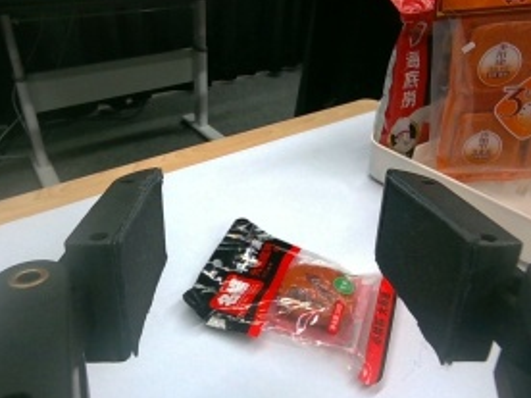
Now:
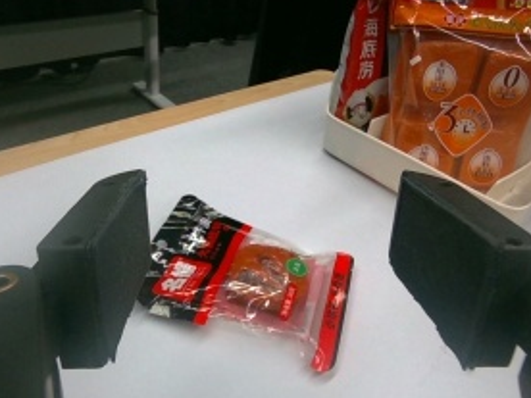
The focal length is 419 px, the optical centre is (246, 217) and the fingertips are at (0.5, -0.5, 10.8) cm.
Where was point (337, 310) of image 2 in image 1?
[384, 327]
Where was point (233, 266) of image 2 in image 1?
[283, 283]
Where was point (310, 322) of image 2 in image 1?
[358, 337]
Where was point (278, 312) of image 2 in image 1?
[326, 327]
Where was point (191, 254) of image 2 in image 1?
[244, 273]
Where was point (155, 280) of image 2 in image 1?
[212, 295]
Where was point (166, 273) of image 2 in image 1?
[222, 290]
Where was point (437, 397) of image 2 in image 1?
out of view
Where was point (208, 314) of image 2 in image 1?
[261, 327]
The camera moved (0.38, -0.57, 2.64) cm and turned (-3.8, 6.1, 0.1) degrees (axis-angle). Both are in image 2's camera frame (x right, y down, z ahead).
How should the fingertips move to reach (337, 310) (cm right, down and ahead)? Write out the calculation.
Match in image 1: (384, 327)
Lens distortion: small
Without the rotation = (384, 327) rotated by (3.8, -6.1, -0.1) degrees = (335, 295)
Parallax in y = 295 - 310 = -15 px
Pixels from centre = 295 - 217 = 78 px
Depth = (focal length * move down - pixels from centre * move ahead) / parallax = (419 * (-0.57) - 78 * 2.64) / (-15) = (-238.83 - 205.92) / (-15) = -444.75 / (-15) = 29.6 cm
Right of the camera = (x - centre x) * depth / focal length = (337 - 246) * 29.6 / 419 = 6.4 cm
Down from the camera = (y - centre y) * depth / focal length = (310 - 217) * 29.6 / 419 = 6.6 cm
Offset = (right, down, depth) - fingertips = (6.4, 6.6, 29.6) - (0.5, -0.5, 10.8) = (5.9, 7.1, 18.8) cm
Would the fingertips close on that exact spot? no
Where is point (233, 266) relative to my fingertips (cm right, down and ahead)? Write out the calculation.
Match in image 1: (283, 283)
Lens distortion: small
Without the rotation = (283, 283) rotated by (3.8, -6.1, -0.1) degrees = (238, 255)
Parallax in y = 255 - 266 = -11 px
Pixels from centre = 255 - 217 = 38 px
Depth = (focal length * move down - pixels from centre * move ahead) / parallax = (419 * (-0.57) - 38 * 2.64) / (-11) = (-238.83 - 100.32) / (-11) = -339.15 / (-11) = 30.8 cm
Right of the camera = (x - centre x) * depth / focal length = (233 - 246) * 30.8 / 419 = -1.0 cm
Down from the camera = (y - centre y) * depth / focal length = (266 - 217) * 30.8 / 419 = 3.6 cm
Offset = (right, down, depth) - fingertips = (-1.0, 3.6, 30.8) - (0.5, -0.5, 10.8) = (-1.5, 4.1, 20.0) cm
Would the fingertips close on that exact spot? no
